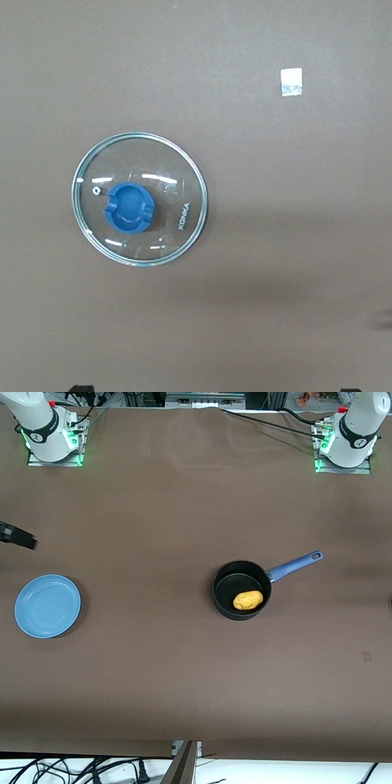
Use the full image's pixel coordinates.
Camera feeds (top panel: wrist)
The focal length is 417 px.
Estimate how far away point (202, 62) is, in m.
0.488
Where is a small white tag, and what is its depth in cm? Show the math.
Location: (293, 83)
Opposite edges: (290, 69), (293, 96)
Size in the image = sqrt((293 - 290)^2 + (96 - 69)^2) = 27 px
Real size: about 3.1 cm
Distance = focal length * real size / size in the image = 417 * 3.1 / 27 = 47.9 cm
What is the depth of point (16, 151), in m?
0.518
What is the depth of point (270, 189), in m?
0.527
